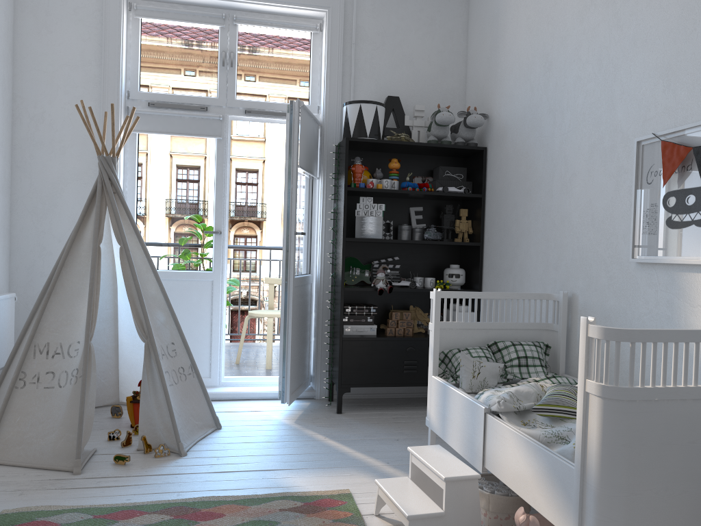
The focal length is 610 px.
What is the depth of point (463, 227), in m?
3.942
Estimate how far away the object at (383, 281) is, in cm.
372.3
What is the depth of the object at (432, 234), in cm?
393.7
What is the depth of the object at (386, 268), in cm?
400.1
